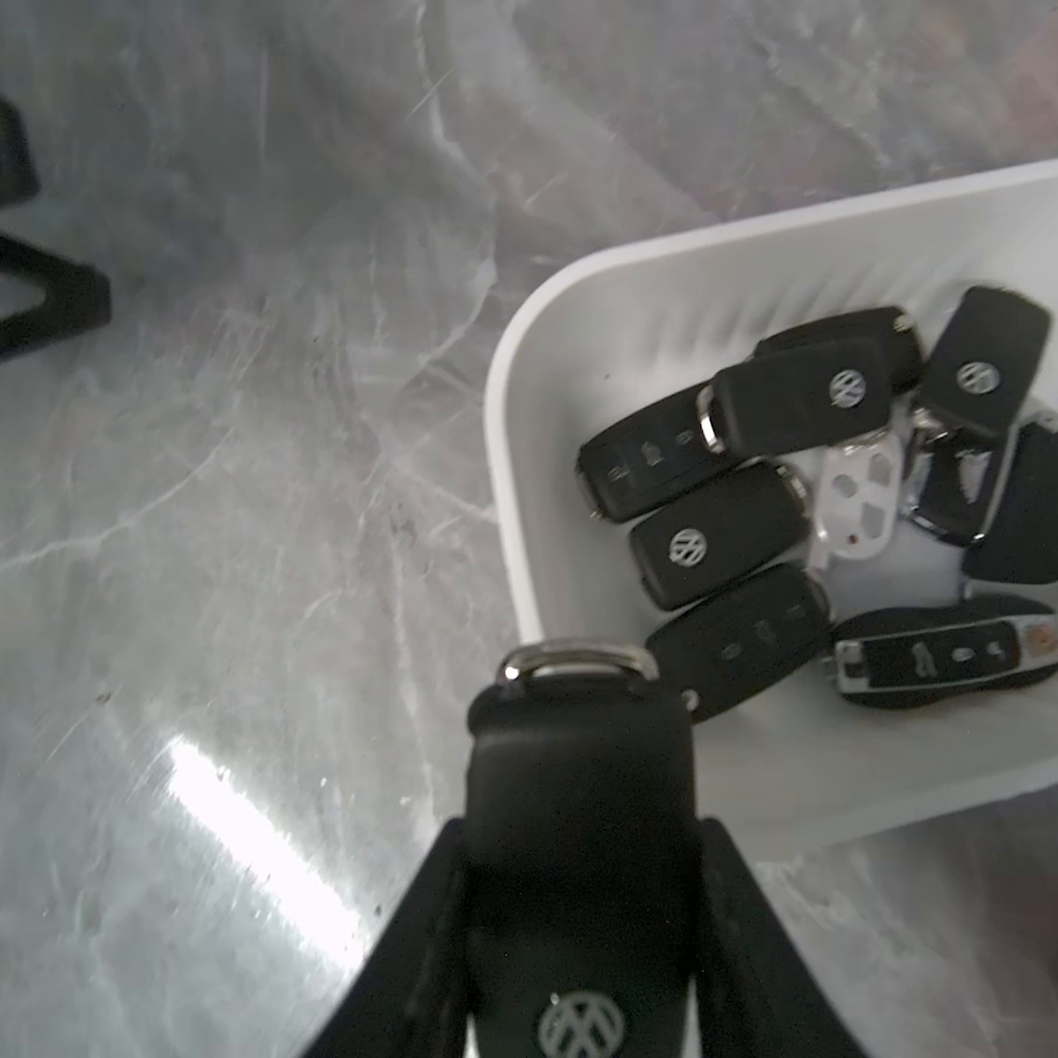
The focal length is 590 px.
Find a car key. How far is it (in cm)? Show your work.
Pixel: (707, 538)
Edge pixels: (640, 574), (803, 490)
Size in the image = √((803 - 640)² + (574 - 490)²) = 183 px
Actual size ≈ 6.7 cm
Distance = focal length × actual size / size in the image = 590 × 6.7 / 183 = 21.6 cm
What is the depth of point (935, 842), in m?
0.210
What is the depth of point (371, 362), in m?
0.240
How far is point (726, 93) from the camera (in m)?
0.270
